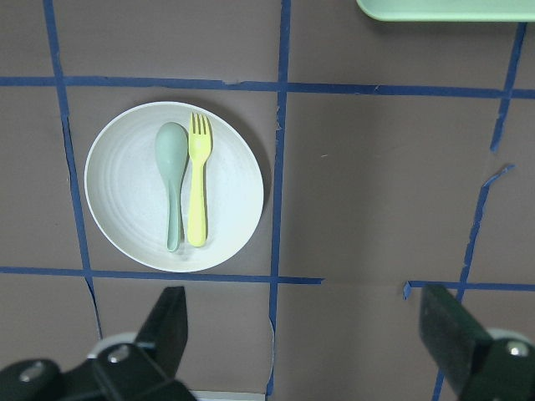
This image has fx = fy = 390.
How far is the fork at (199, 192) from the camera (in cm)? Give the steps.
Actual span ≈ 15.2 cm
Edges: (199, 246), (200, 114)
Span in pixels = √((200 − 199)² + (246 − 114)²) = 132 px
Distance from the camera = focal length × actual span / span in pixels = 390 × 15.2 / 132 = 44.9 cm
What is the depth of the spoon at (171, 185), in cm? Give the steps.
Actual span ≈ 14.8 cm
Edges: (171, 122), (171, 251)
Span in pixels = 251 − 122 = 129 px
Distance from the camera = focal length × actual span / span in pixels = 390 × 14.8 / 129 = 44.7 cm
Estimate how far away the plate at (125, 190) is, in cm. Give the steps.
Actual span ≈ 19.5 cm
Edges: (84, 187), (262, 187)
Span in pixels = 262 − 84 = 178 px
Distance from the camera = focal length × actual span / span in pixels = 390 × 19.5 / 178 = 42.7 cm
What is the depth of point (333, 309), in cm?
50.9
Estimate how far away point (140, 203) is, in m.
0.46
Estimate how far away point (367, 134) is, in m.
0.43
